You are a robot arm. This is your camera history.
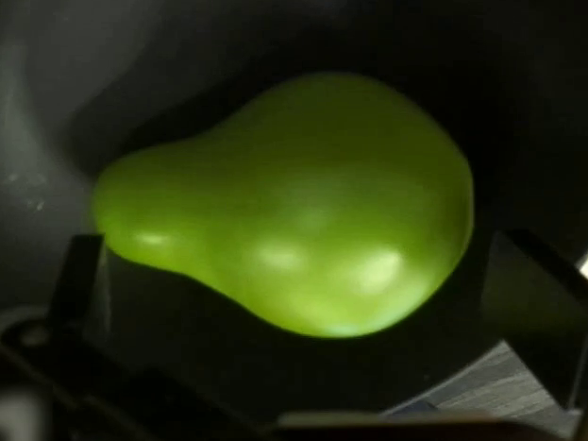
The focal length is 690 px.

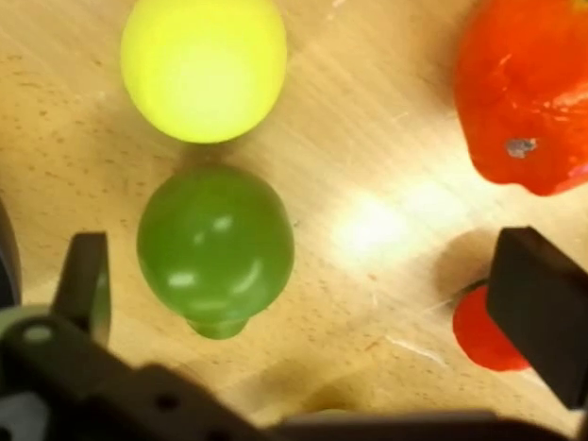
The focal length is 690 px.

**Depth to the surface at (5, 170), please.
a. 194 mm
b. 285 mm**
b

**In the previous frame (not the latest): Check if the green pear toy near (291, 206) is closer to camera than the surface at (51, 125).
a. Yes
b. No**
a

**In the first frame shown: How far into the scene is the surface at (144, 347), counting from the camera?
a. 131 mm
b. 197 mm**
b

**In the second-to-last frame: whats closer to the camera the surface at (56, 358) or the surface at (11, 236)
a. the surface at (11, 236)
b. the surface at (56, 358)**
b

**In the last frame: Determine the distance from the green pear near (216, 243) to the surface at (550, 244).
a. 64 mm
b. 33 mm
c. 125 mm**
c

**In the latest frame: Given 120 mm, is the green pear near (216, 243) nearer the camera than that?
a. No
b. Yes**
a

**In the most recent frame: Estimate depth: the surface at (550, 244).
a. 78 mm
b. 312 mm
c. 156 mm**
c

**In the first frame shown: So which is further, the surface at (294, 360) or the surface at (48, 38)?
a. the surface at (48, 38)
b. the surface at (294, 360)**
b

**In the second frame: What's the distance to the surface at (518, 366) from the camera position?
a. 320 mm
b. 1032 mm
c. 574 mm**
a

